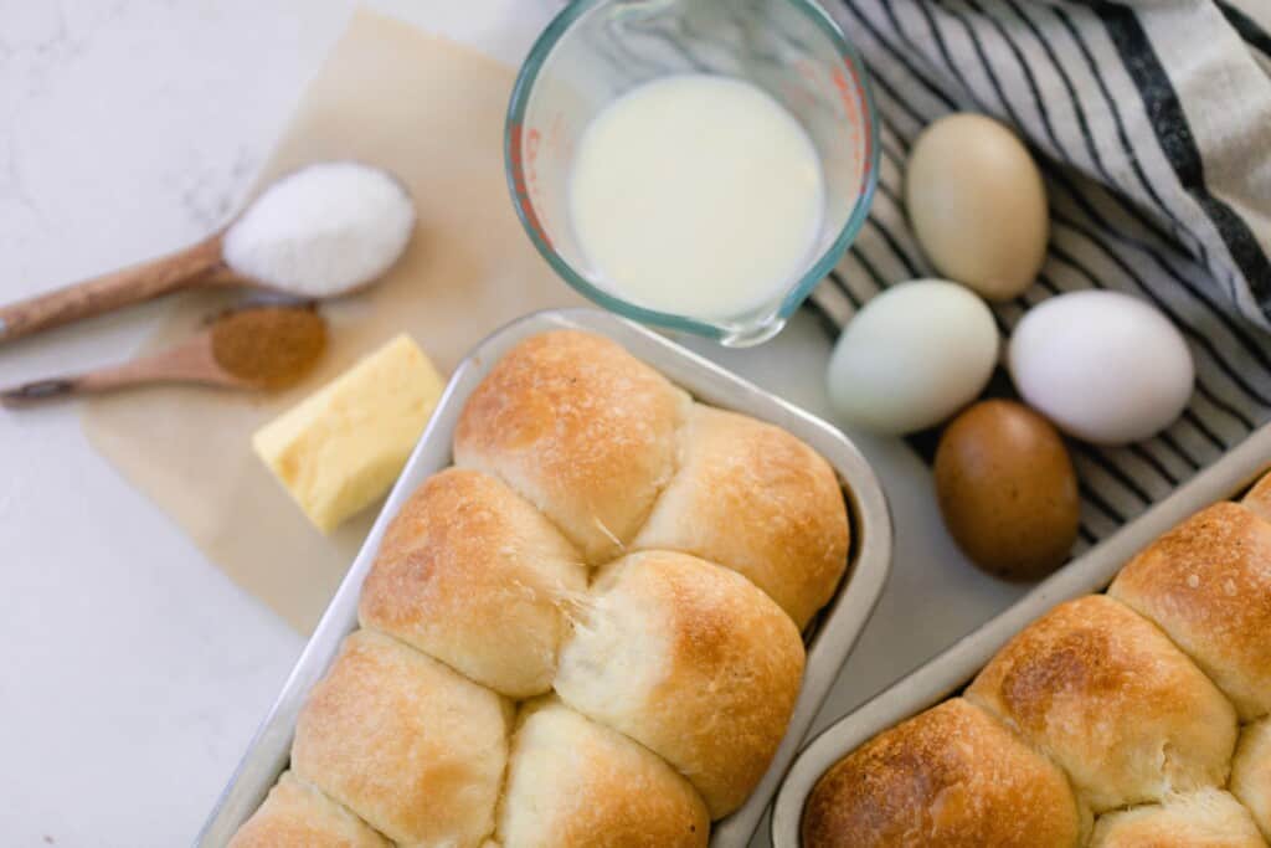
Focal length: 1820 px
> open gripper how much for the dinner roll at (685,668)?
66mm.
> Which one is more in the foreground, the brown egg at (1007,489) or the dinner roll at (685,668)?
The dinner roll.
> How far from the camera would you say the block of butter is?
581mm.
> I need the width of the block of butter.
37mm.
